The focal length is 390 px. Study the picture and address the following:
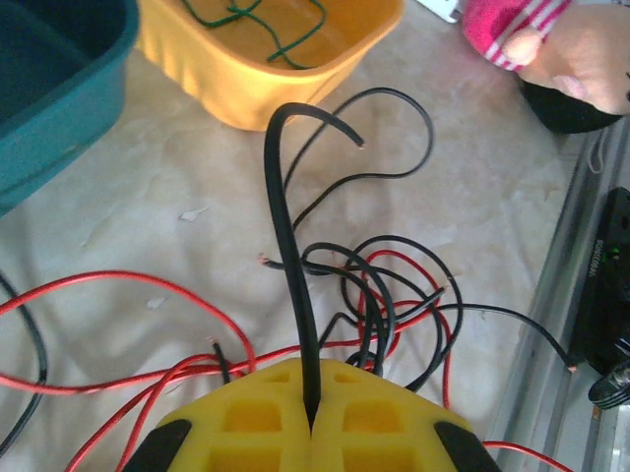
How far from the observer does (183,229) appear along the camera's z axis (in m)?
0.212

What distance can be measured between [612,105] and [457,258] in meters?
0.187

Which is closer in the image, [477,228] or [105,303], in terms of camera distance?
[105,303]

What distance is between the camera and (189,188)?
0.729 ft

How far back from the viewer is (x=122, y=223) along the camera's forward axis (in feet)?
0.662

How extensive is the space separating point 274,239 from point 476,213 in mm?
163

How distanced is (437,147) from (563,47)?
138 mm

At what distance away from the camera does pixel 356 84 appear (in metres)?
0.304

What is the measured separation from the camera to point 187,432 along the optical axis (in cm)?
6.1

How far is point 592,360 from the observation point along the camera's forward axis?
26.8 centimetres

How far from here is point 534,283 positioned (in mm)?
286

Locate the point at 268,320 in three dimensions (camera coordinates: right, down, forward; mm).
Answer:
(-22, 43, 209)

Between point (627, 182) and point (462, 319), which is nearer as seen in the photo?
point (462, 319)

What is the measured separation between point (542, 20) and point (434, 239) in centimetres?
22.1

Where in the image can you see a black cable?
(281,216)

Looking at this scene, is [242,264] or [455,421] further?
[242,264]

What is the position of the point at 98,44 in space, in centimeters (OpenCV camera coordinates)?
(-11.6, -10.8, 21.2)

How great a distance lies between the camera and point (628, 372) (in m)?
0.235
